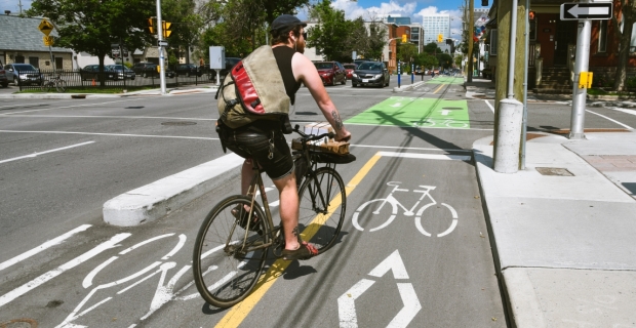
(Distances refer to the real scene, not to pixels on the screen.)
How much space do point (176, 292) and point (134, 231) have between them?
1715 mm

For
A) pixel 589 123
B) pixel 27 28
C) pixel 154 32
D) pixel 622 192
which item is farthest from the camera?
pixel 27 28

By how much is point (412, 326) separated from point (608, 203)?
3.78 metres

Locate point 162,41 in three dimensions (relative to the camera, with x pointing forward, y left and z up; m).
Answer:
(28.02, 7.90, 6.23)

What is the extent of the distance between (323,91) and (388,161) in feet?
18.6

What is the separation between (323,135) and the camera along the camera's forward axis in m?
4.49

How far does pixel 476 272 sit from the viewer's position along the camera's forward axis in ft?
15.2

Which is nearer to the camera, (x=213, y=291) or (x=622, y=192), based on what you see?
(x=213, y=291)

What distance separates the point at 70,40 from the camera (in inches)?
1169

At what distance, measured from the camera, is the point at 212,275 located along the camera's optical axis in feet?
14.1

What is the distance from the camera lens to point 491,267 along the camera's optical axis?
4.74 m

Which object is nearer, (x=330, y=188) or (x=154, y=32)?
(x=330, y=188)

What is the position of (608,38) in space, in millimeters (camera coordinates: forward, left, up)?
(28844, -15222, 6578)

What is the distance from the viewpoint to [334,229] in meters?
5.37

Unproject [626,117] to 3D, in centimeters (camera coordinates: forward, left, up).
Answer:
(1634, -914, 138)

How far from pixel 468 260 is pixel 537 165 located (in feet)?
14.1

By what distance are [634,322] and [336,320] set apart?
1.88m

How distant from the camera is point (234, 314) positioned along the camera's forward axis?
385 cm

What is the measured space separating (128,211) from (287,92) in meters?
2.78

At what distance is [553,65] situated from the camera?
30.7 m

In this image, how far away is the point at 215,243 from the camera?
12.7 ft

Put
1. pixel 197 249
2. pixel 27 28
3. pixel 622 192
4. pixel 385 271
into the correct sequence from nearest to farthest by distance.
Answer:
1. pixel 197 249
2. pixel 385 271
3. pixel 622 192
4. pixel 27 28

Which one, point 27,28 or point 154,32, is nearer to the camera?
point 154,32
